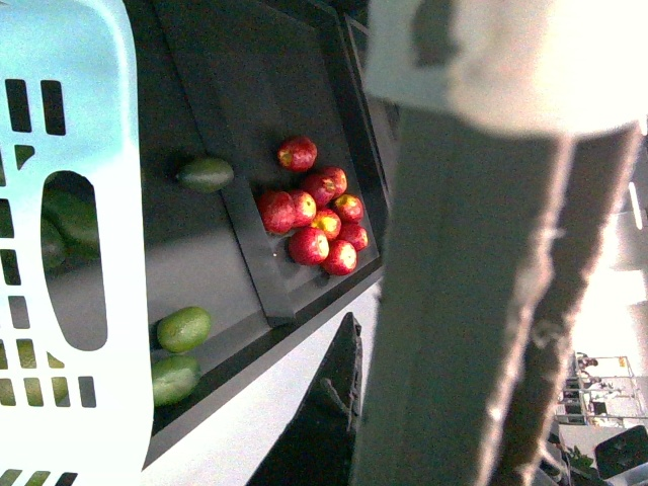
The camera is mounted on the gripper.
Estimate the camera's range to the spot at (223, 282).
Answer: 62.0 centimeters
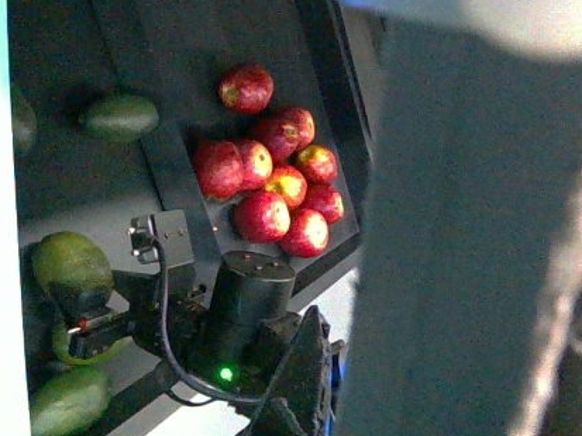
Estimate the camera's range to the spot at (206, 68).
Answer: 77.3 centimeters
